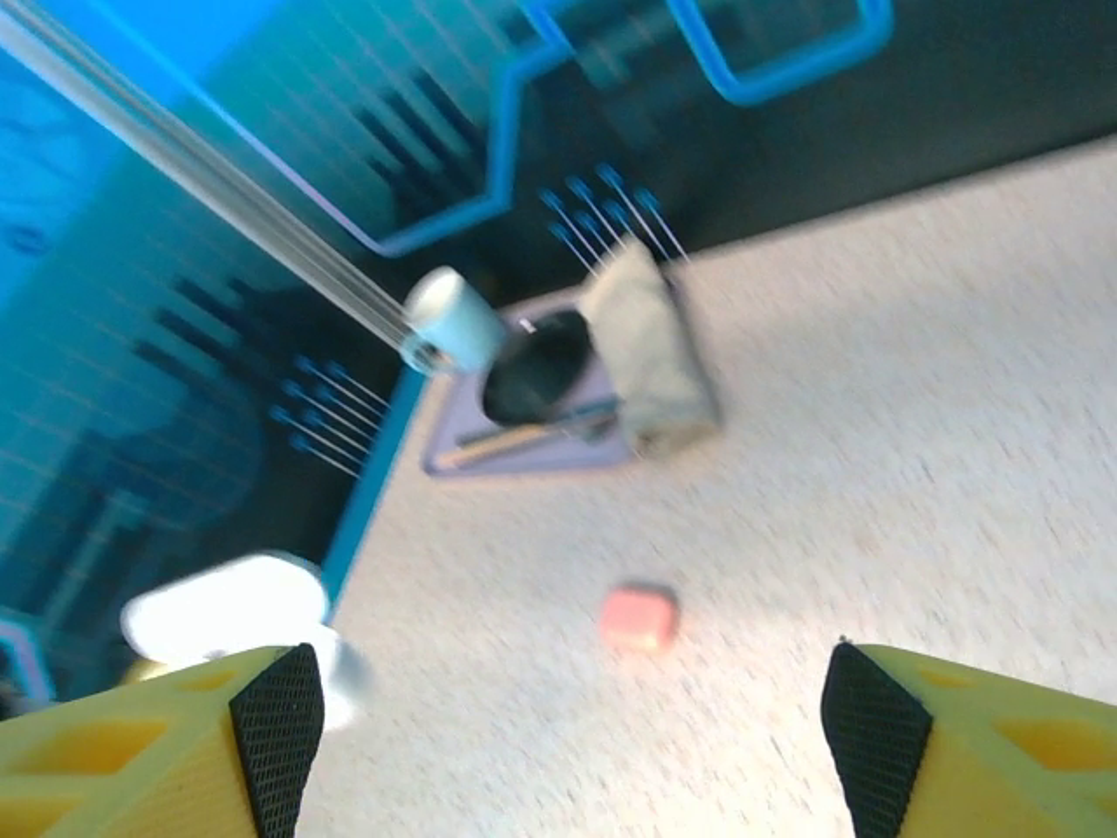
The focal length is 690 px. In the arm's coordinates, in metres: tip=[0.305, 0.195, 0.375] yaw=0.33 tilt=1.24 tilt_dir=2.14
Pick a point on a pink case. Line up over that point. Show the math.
Pink case: at (637, 615)
Where the gripper would land: below the picture
Gap right in the picture ≈ -0.181 m
Gap up in the picture ≈ 0.188 m
Picture right, in the arm's axes = (cos(yaw), sin(yaw)) = (cos(0.33), sin(0.33)) = (0.946, 0.324)
Picture up, in the arm's axes = (-sin(yaw), cos(yaw)) = (-0.324, 0.946)
Move = gap right × picture right + gap up × picture up = -0.181 × (0.946, 0.324) + 0.188 × (-0.324, 0.946) = (-0.232, 0.119) m
Goal = tip + move = (0.305, 0.195) + (-0.232, 0.119) = (0.073, 0.314) m
Distance to move = √((-0.232)² + 0.119²) = 0.261 m
Lined up to begin with (within 0.02 m)? 0.261 ≥ 0.02, so no
